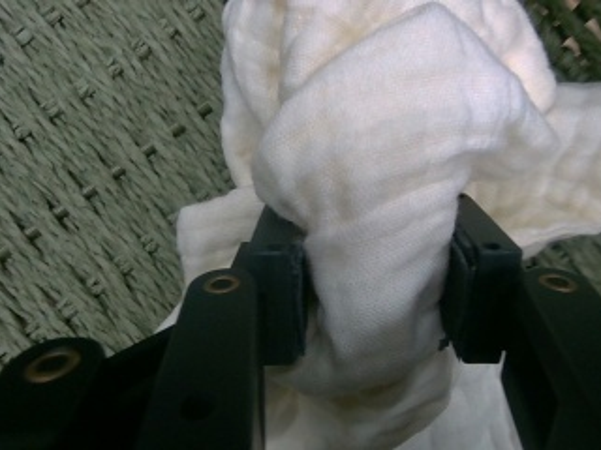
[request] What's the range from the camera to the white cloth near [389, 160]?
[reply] Looks like 7.6 centimeters.
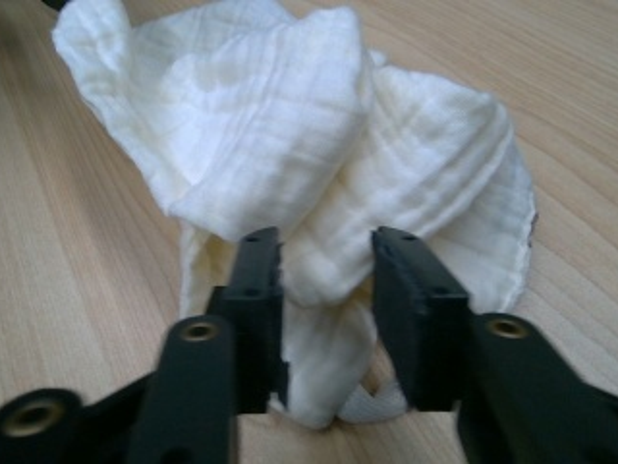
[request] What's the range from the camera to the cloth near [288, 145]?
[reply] Looks like 9.9 centimeters.
